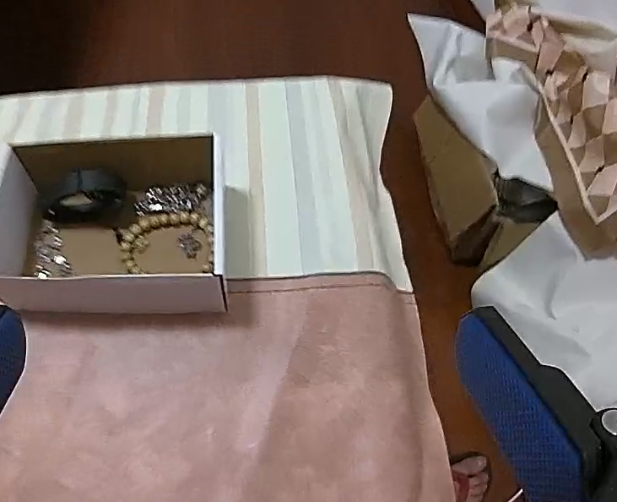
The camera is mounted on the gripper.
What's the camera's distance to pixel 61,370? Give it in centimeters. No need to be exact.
~36 cm.

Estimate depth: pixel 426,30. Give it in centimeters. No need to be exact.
~95 cm.

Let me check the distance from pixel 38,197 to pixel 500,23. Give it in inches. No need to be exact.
~32 in.

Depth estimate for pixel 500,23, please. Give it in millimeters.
~847 mm.

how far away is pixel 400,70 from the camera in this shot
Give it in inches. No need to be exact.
~46 in.

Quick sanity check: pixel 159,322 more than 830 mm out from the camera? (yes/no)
No.

